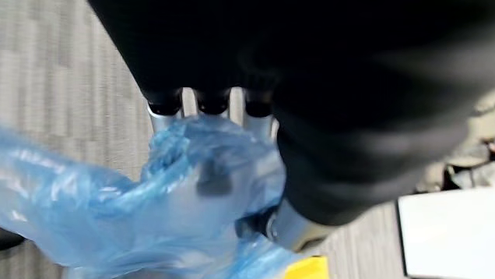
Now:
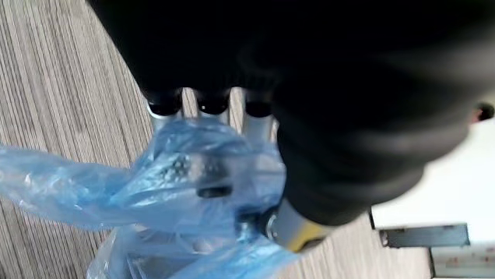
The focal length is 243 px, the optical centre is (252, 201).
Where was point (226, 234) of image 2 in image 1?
hidden
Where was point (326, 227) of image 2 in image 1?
on the gripper
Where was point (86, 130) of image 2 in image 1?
hidden
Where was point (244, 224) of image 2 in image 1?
moved
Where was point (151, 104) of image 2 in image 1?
on the gripper
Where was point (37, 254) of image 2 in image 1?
hidden
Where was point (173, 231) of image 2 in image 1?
hidden
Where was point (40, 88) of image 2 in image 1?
hidden
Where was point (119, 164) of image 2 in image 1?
hidden
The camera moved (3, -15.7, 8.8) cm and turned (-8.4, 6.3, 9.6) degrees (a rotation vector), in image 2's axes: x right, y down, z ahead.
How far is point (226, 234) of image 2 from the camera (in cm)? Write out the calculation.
Same point in image 1: hidden, so can't triangulate
Depth ≈ 11.9 cm
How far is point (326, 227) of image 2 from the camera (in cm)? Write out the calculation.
Same point in image 1: it moves with the camera, so can't triangulate
Depth ≈ 7.6 cm
